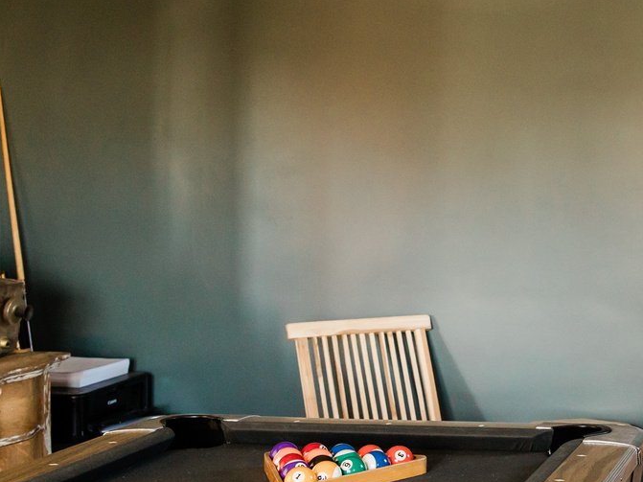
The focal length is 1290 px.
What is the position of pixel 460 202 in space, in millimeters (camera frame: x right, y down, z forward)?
(453, -123, 4203)

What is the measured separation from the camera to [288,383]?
435 cm

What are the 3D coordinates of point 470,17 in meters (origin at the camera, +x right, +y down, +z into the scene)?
(0.48, -0.71, 4.19)

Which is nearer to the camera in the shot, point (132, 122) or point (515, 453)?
point (515, 453)

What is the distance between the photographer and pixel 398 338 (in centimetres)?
418

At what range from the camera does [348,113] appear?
427cm

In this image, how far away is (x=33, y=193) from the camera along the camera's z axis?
14.8ft

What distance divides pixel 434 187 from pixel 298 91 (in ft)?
1.82

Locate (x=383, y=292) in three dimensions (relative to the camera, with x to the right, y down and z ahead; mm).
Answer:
(207, 172, 4254)

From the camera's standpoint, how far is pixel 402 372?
13.7ft

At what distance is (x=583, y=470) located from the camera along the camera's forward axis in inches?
87.4

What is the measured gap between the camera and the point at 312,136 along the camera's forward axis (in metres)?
4.30

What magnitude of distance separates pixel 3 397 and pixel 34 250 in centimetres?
115

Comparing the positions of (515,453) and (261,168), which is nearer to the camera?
(515,453)

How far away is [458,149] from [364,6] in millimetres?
558

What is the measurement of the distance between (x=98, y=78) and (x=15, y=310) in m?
1.04

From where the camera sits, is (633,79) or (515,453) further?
(633,79)

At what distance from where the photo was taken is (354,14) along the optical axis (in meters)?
4.27

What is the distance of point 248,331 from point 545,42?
1360 mm

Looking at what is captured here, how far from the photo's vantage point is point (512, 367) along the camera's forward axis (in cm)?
416

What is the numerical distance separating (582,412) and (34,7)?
2.30m
